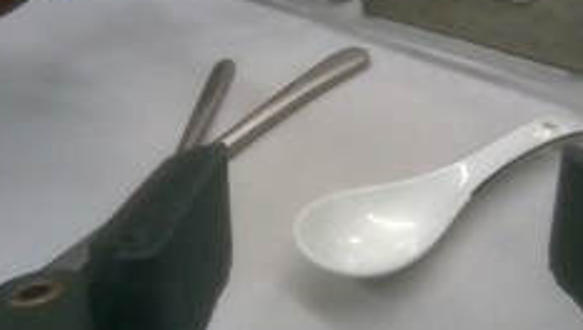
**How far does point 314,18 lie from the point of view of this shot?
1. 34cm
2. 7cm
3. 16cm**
1.

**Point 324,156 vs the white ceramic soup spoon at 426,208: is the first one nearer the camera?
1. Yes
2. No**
2.

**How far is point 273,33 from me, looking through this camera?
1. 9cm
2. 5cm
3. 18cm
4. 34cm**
4.

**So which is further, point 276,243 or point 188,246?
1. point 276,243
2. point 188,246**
1.

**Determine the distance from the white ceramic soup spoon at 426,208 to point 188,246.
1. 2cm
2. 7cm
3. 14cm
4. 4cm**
3.

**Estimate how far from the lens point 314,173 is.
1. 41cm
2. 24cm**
2.

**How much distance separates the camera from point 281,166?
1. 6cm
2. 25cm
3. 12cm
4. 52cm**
2.

